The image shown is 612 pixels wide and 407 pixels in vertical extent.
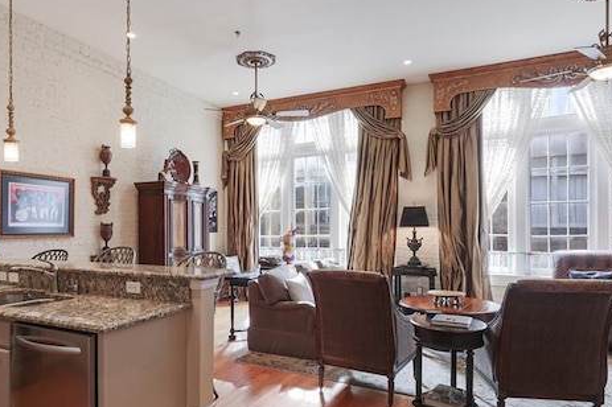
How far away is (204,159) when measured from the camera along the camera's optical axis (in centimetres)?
712

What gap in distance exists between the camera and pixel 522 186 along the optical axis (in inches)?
237

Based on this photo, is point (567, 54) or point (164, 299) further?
point (567, 54)

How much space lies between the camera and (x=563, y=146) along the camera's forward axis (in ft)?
19.4

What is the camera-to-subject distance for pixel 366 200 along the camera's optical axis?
6401 mm

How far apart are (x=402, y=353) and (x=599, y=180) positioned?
14.0 feet

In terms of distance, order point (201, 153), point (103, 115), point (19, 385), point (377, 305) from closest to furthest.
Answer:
point (19, 385) < point (377, 305) < point (103, 115) < point (201, 153)

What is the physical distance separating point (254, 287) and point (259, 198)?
3.32 metres

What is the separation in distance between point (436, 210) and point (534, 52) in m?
2.31

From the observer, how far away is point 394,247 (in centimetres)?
623

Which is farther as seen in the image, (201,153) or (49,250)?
(201,153)

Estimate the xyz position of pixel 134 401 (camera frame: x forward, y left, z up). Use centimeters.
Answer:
(190, 85, -98)

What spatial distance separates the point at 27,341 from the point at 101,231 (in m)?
3.32

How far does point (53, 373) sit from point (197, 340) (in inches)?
28.4

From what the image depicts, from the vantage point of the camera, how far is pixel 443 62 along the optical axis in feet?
18.9

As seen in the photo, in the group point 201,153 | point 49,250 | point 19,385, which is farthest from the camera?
point 201,153

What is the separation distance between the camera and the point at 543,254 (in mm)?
5838

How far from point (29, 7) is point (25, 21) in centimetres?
25

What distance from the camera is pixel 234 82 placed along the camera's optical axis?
6311mm

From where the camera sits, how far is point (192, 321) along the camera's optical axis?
226 cm

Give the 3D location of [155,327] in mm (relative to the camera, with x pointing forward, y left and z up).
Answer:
(2061, 795, -652)

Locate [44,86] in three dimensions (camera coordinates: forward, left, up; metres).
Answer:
(4.38, 2.87, 1.27)

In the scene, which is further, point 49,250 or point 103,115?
point 103,115
